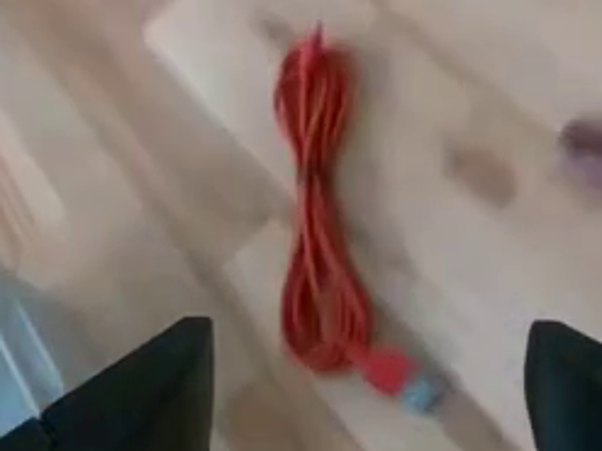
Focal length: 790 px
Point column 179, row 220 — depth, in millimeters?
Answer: Close to 377 millimeters.
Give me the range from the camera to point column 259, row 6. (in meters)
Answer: 0.40 meters from the camera.
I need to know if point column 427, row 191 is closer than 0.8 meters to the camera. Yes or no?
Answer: yes
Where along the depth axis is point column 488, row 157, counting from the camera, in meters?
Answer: Maybe 0.32 meters.
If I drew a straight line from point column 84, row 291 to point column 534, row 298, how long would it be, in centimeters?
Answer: Around 21 centimeters, point to point.
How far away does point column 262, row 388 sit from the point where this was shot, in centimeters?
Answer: That's 33 centimeters.
